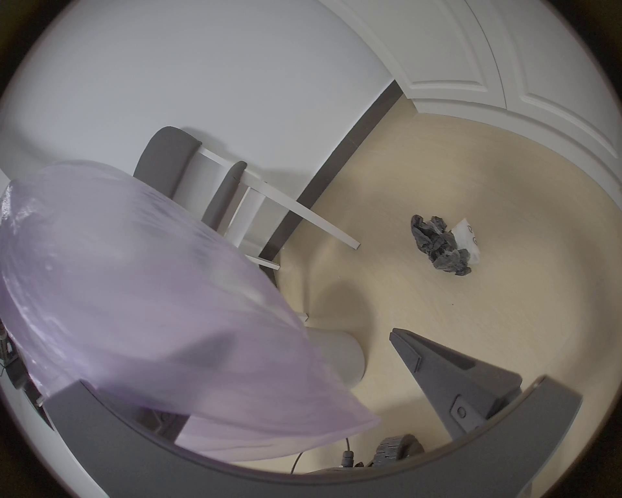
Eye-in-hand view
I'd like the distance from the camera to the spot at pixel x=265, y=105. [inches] 20.8 in.
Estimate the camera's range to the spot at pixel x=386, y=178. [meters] 0.554 m.
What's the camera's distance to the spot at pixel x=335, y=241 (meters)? 0.656 m.
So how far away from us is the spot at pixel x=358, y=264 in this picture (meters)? 0.533 m.
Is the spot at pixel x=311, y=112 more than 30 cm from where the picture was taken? Yes.
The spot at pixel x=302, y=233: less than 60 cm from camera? No.
